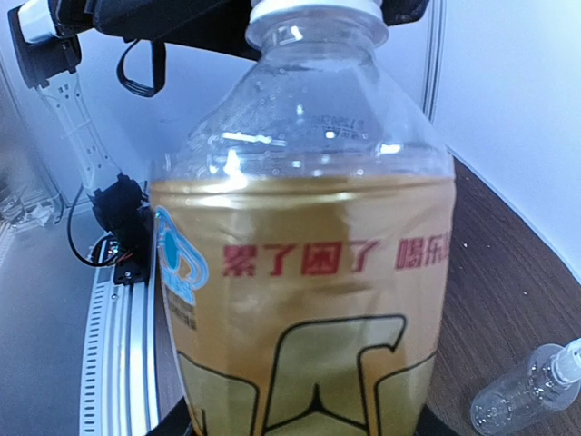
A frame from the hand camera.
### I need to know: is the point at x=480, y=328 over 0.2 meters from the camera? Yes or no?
Yes

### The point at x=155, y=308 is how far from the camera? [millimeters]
~436 millimeters

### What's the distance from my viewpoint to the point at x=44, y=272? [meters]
~0.489 meters

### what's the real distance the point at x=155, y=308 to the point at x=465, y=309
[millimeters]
~471 millimeters

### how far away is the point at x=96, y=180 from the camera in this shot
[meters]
~0.406 meters

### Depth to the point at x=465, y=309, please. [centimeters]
~39.2 centimeters

